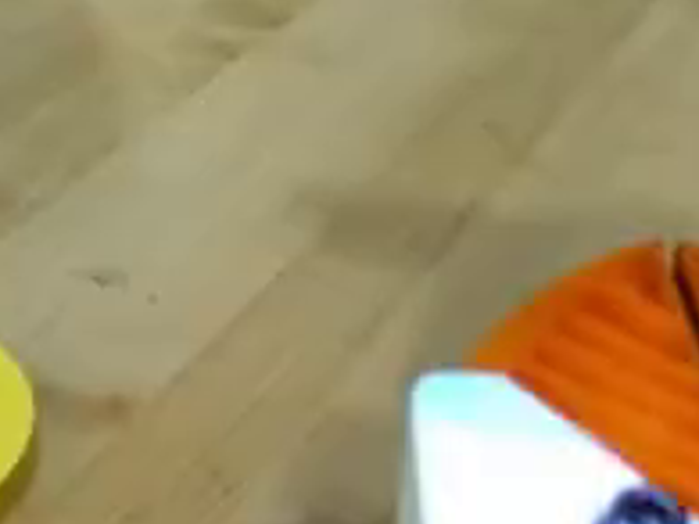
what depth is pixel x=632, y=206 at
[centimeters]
49.6 cm.
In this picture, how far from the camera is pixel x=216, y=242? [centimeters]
46.6 cm.
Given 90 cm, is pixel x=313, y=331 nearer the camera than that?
Yes.
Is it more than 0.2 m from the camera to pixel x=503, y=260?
Yes.
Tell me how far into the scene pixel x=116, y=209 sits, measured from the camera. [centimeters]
47.6 cm.
